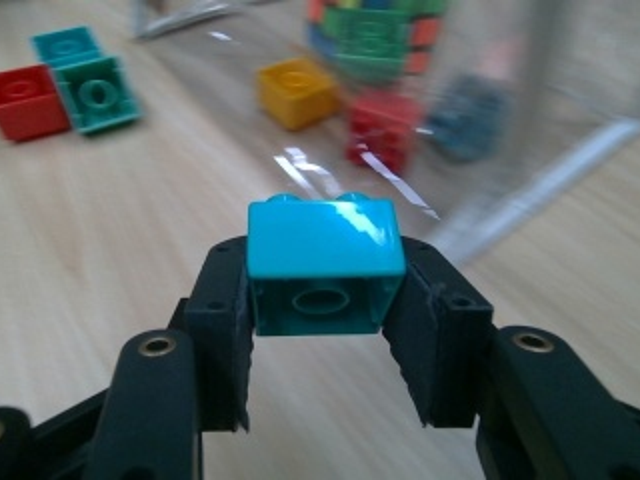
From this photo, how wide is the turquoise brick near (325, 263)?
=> 2.8 cm.
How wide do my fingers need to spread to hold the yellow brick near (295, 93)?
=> 4.1 cm.
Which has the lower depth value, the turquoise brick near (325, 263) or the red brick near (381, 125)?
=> The turquoise brick.
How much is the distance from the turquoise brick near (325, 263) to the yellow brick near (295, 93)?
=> 16.7 cm.
